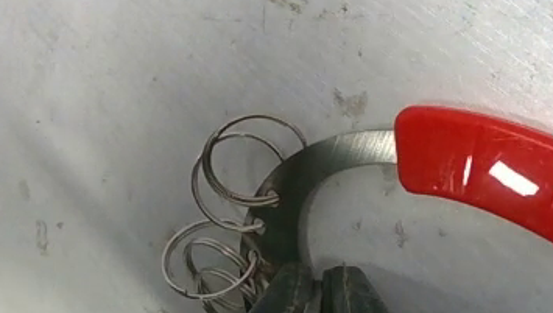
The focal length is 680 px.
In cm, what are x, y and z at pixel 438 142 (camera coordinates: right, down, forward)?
(3.1, -0.3, 12.9)

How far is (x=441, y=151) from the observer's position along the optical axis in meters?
0.13

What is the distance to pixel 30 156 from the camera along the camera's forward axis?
0.732 ft

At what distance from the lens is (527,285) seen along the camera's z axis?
123 millimetres

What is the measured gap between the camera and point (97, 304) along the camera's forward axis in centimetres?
21.1

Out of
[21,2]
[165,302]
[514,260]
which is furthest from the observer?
[21,2]

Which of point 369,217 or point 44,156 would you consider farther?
point 44,156

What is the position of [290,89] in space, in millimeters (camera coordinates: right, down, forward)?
(4, -15, 154)

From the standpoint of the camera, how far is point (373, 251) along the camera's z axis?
5.67 inches

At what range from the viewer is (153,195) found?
18.8cm

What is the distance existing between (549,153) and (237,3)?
80 millimetres

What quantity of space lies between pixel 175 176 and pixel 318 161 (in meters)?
0.05

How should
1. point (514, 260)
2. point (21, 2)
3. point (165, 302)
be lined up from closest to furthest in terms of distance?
point (514, 260) < point (165, 302) < point (21, 2)

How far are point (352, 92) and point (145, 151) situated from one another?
0.226 ft

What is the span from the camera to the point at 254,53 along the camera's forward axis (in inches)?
6.27

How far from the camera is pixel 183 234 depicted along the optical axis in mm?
182

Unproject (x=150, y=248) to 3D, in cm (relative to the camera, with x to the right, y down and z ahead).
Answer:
(-3.5, 2.6, 19.1)

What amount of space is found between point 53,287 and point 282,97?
0.382ft

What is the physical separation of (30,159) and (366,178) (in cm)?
12.6

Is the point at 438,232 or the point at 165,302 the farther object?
the point at 165,302

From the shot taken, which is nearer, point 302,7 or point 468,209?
point 468,209

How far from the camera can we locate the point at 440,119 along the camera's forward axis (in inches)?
5.07

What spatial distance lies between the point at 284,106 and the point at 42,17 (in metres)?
0.09
